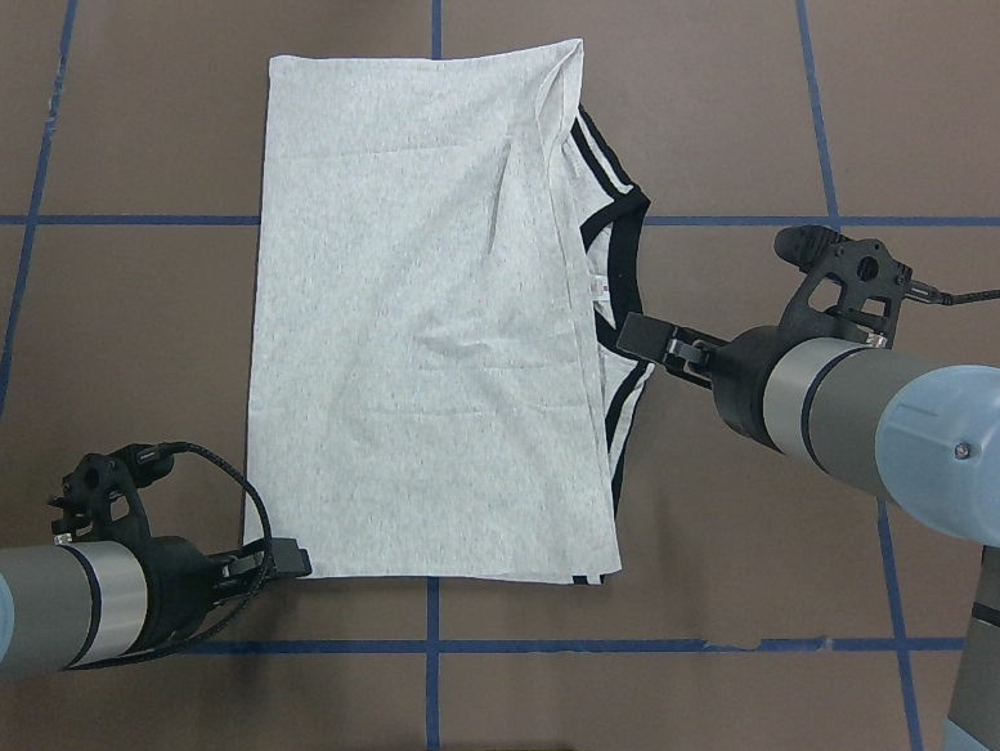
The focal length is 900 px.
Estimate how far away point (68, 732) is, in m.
0.732
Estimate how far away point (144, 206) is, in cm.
90.0
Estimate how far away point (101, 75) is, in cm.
95.0
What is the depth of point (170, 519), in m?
0.792
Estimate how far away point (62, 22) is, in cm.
98.0
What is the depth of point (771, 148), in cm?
93.3
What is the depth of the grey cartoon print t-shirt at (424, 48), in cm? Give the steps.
Real span ≈ 32.4 cm
Endpoints: (269, 58), (579, 39)
Apparent span = √((579 - 269)² + (58 - 39)²) = 311 px
Distance = focal length · real span / apparent span = 900 · 32.4 / 311 = 93.8 cm
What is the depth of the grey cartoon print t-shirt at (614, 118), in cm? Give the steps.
Real span ≈ 18.2 cm
Endpoints: (579, 39), (650, 196)
Apparent span = √((650 - 579)² + (196 - 39)²) = 172 px
Distance = focal length · real span / apparent span = 900 · 18.2 / 172 = 95.2 cm
